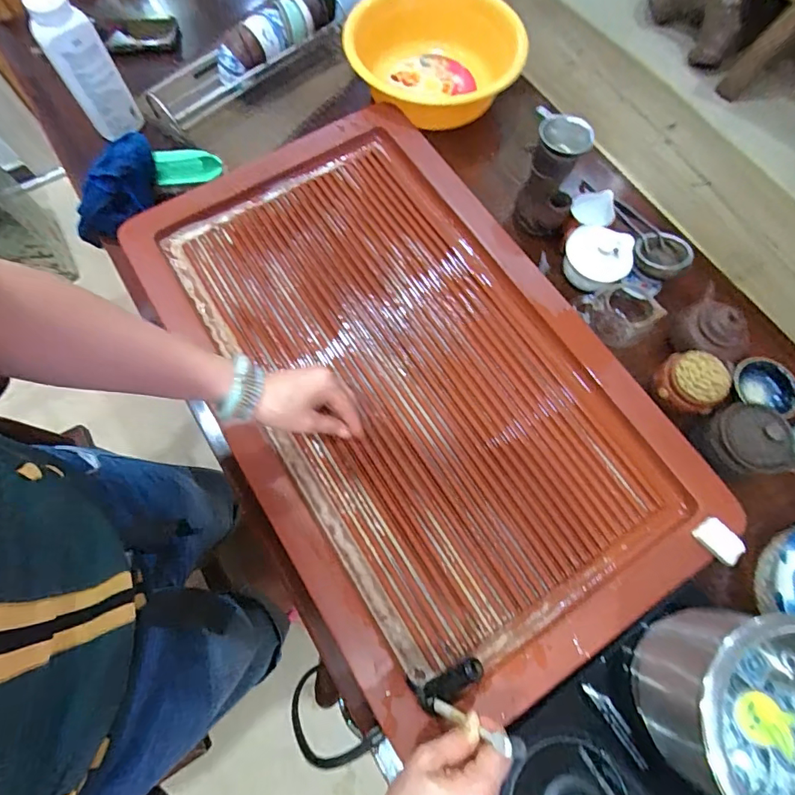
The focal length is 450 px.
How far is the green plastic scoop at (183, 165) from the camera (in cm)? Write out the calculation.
Edge pixels: (155, 169), (222, 164)
Physical size ≈ 10.3 cm
Size in the image = √((222 - 155)² + (169 - 164)²) = 67 px
Depth = focal length · physical size / size in the image = 450 · 10.3 / 67 = 69.2 cm
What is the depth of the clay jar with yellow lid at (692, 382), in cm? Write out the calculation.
Edge pixels: (652, 382), (732, 382)
Physical size ≈ 10.0 cm
Size in the image = 732 - 652 = 80 px
Depth = focal length · physical size / size in the image = 450 · 10.0 / 80 = 56.2 cm
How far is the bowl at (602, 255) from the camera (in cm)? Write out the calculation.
Edge pixels: (562, 259), (633, 259)
Physical size ≈ 10.1 cm
Size in the image = 633 - 562 = 71 px
Depth = focal length · physical size / size in the image = 450 · 10.1 / 71 = 64.0 cm
